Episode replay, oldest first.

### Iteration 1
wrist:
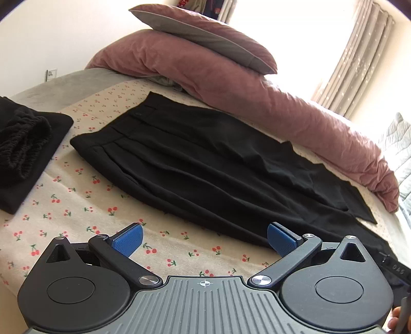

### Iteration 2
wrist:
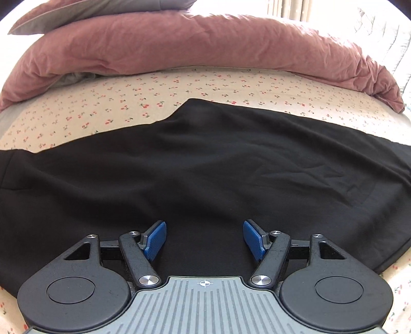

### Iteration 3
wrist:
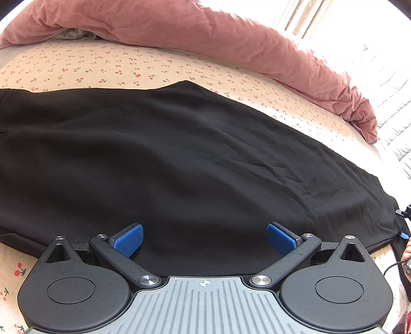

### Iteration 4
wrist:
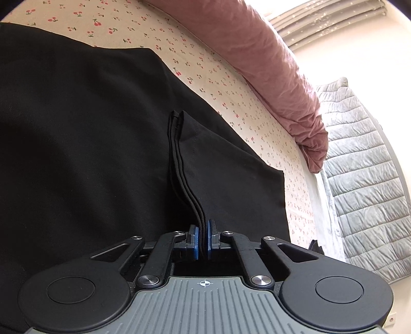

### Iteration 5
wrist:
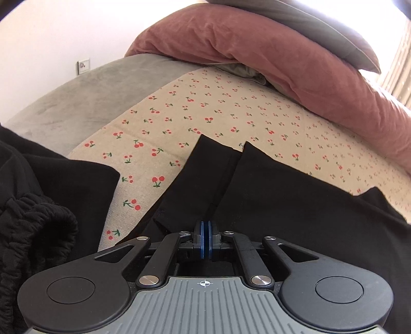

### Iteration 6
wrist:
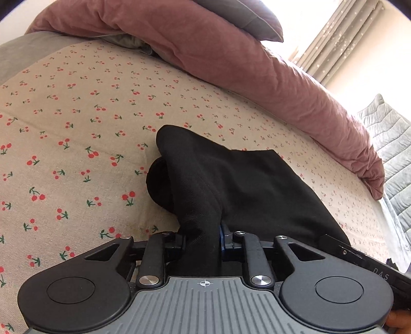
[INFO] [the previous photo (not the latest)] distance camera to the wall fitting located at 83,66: 31.0 inches
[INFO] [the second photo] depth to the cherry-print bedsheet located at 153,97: 12.7 inches
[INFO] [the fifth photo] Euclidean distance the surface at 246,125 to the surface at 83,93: 12.6 inches
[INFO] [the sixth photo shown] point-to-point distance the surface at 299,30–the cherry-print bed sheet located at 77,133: 99.0 inches
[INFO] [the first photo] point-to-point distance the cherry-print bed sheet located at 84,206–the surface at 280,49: 99.4 inches
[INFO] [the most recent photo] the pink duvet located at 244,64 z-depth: 15.7 inches
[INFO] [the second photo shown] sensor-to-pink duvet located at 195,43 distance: 14.7 inches
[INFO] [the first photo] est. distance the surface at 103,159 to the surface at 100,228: 4.5 inches
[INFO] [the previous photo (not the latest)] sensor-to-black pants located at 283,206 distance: 7.6 inches
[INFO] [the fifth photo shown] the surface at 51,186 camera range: 5.4 inches
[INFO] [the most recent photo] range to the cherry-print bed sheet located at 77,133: 7.0 inches
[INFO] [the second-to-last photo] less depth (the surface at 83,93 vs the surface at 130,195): the surface at 130,195
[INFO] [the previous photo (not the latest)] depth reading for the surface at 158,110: 11.7 inches
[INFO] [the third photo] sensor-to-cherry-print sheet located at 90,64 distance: 11.1 inches
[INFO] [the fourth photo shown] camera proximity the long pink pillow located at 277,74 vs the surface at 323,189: the long pink pillow located at 277,74
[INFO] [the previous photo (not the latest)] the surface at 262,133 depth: 12.3 inches
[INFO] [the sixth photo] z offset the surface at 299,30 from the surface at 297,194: 52.5 inches
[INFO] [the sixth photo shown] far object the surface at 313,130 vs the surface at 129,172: the surface at 313,130
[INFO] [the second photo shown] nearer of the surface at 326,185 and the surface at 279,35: the surface at 326,185
